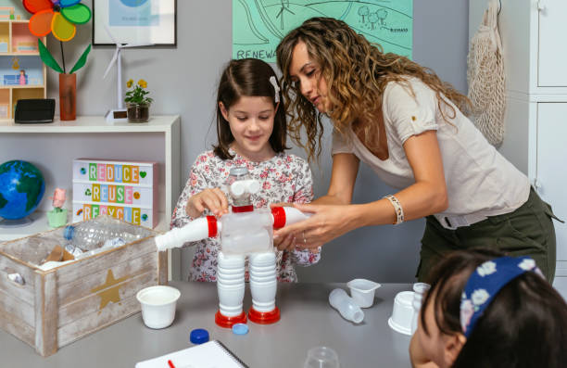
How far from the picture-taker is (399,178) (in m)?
1.47

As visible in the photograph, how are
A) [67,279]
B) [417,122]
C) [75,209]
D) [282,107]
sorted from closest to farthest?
[67,279], [417,122], [282,107], [75,209]

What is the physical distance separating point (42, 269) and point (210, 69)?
135 cm

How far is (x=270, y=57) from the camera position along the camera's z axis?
7.15 ft

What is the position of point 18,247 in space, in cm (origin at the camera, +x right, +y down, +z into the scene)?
(-60, 14, 118)

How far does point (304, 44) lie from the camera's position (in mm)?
1357

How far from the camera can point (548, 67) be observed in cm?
164

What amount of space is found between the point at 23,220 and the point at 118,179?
405 mm

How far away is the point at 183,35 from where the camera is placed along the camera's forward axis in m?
2.18

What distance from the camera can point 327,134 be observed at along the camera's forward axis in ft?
7.43

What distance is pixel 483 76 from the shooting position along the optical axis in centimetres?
197

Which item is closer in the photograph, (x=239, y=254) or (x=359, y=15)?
(x=239, y=254)

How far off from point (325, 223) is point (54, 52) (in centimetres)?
155

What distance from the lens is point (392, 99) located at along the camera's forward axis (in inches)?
52.1

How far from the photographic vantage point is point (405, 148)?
4.23 ft

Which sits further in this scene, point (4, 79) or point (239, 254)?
point (4, 79)

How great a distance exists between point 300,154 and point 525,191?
994 millimetres

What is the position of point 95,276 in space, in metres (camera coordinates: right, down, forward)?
(-0.40, 0.20, 1.10)

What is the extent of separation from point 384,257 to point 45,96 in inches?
63.6

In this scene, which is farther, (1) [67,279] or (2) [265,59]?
(2) [265,59]

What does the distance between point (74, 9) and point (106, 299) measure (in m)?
1.35

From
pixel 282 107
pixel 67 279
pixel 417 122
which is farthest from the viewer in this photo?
pixel 282 107

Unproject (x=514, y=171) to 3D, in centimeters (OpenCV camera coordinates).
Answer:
(66, -3, 147)
